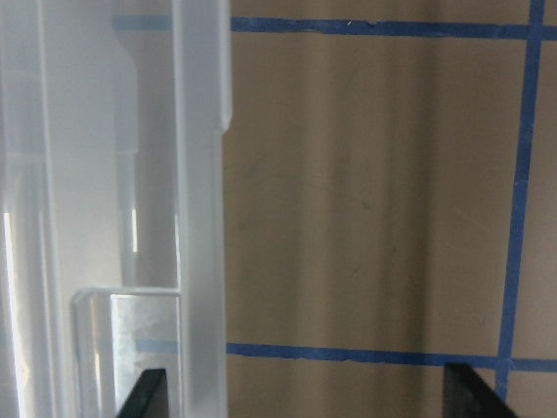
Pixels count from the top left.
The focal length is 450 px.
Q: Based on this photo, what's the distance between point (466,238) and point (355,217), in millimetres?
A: Around 83 millimetres.
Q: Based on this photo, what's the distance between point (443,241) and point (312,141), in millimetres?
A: Around 121 millimetres.
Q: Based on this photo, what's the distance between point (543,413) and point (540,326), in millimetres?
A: Around 70 millimetres.
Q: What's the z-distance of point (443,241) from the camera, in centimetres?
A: About 33.7 centimetres.
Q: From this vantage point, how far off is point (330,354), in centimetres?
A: It's roughly 35.0 centimetres from the lens.
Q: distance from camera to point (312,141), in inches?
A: Point (312,141) sits about 13.0 inches away.
